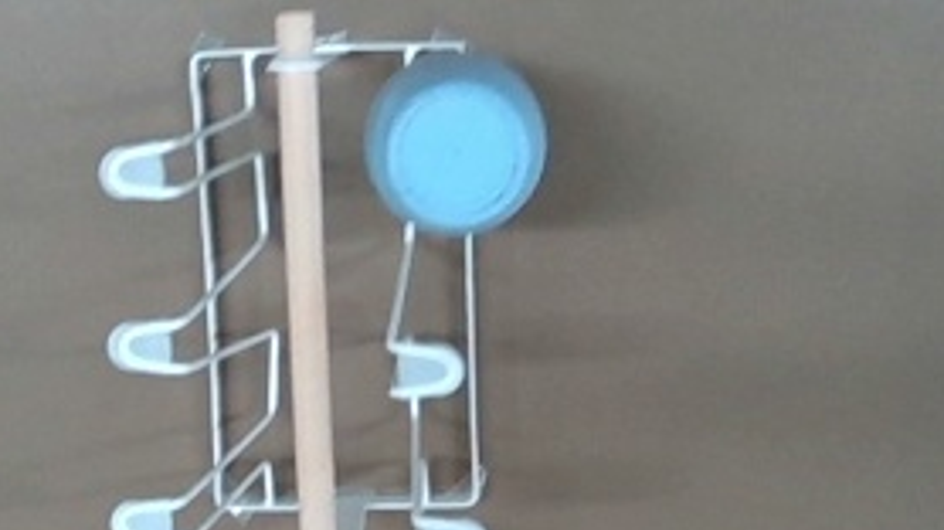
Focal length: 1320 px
From where the picture was taken, the light-blue cup at (x=453, y=124) is about 48 cm away.
A gripper closing on the light-blue cup at (x=453, y=124) needs an opening of about 7 cm.
